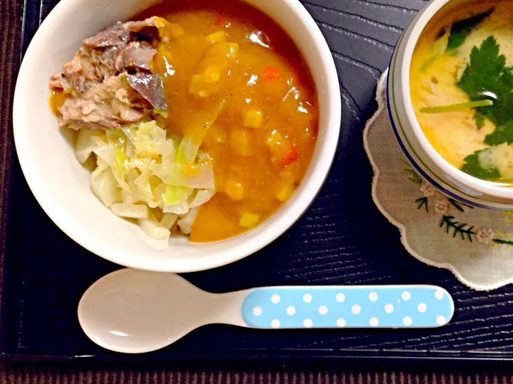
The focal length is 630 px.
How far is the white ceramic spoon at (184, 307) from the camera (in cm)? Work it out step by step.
Opposite edges: (77, 309), (455, 309)
Real size across the view ≈ 14.7 cm
Size in pixels = 455 - 77 = 378 px
Depth = focal length × real size / size in pixels = 630 × 14.7 / 378 = 24.5 cm
